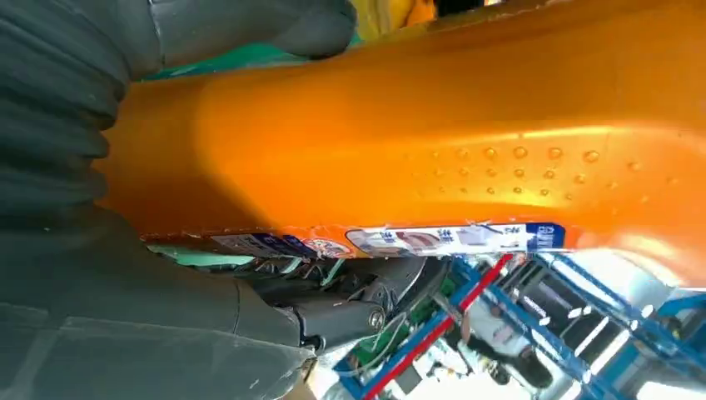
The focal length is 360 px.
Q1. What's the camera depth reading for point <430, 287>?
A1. Somewhere near 1.022 meters.

